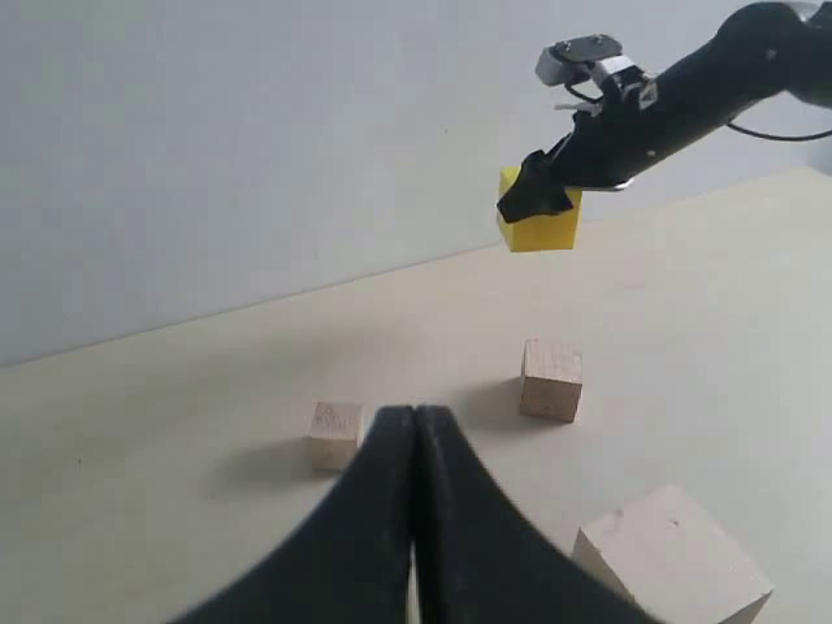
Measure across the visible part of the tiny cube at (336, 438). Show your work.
Physical span: about 5.5 cm
Opposite edges: (335, 472), (338, 403)
Apparent span = sqrt((338 - 335)^2 + (472 - 403)^2) = 69 px
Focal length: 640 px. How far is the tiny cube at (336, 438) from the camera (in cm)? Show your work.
Depth = focal length * physical span / apparent span = 640 * 5.5 / 69 = 51.0 cm
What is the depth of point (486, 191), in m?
0.751
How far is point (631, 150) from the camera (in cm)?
48.8
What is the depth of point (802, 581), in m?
0.456
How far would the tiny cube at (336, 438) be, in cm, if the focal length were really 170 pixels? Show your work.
Depth = focal length * physical span / apparent span = 170 * 5.5 / 69 = 13.6 cm
